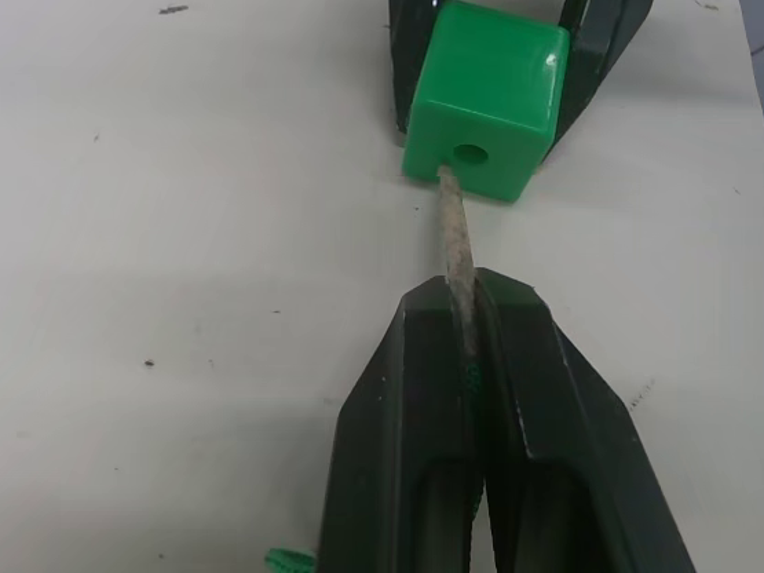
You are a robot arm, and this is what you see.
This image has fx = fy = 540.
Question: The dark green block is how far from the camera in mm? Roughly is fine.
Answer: 111

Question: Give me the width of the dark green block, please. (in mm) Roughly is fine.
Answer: 30

